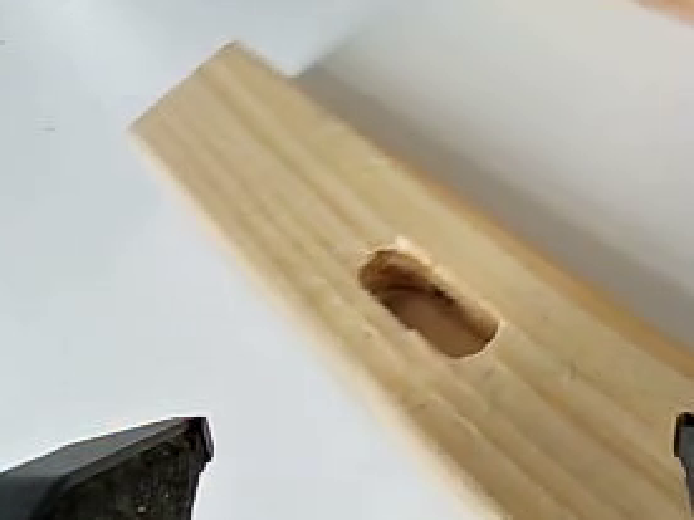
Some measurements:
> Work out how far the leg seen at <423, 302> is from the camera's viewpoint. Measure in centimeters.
15.0 centimetres.
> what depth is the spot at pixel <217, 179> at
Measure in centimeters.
19.6 centimetres.
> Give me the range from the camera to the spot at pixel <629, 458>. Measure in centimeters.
10.5 centimetres.
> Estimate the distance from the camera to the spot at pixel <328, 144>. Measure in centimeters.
18.6 centimetres.
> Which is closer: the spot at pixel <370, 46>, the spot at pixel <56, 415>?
The spot at pixel <56, 415>.
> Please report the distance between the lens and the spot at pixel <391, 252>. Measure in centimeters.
15.6 centimetres.
